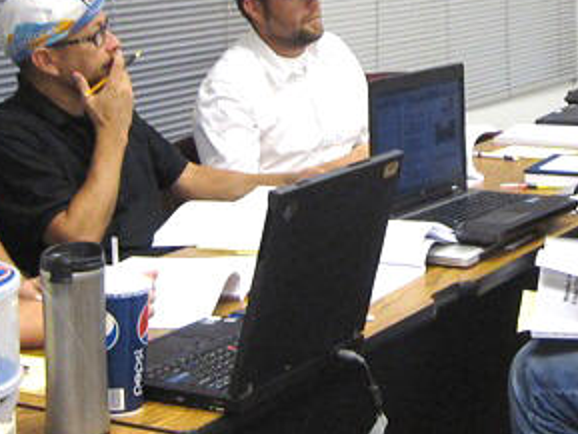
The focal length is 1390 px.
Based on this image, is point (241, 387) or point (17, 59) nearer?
point (241, 387)

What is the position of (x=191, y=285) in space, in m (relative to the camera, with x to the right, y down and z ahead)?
(-0.15, 0.11, 2.23)

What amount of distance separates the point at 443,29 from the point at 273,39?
1.63m

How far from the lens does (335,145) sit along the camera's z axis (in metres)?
3.67

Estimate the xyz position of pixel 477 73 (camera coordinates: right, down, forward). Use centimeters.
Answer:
(72, -55, 530)

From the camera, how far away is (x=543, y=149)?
12.3ft

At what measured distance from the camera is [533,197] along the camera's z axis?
9.79ft

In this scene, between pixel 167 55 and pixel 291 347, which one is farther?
pixel 167 55

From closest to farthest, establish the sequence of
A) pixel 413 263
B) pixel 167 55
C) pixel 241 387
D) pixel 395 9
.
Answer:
pixel 241 387 → pixel 413 263 → pixel 167 55 → pixel 395 9

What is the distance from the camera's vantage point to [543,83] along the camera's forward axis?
5817mm

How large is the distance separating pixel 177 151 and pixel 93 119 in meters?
0.49

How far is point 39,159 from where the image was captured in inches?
110

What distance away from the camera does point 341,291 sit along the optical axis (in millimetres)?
1900

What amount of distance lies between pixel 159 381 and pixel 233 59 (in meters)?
1.78

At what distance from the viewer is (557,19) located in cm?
588

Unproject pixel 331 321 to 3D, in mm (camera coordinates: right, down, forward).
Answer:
(58, 142, 1913)

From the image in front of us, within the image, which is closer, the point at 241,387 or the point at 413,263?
the point at 241,387

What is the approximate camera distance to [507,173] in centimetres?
339

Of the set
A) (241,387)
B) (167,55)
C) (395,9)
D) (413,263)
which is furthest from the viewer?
(395,9)

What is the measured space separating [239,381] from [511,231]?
40.4 inches

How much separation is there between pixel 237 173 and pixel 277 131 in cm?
24

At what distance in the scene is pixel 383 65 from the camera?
15.5ft

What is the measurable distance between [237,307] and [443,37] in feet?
9.91
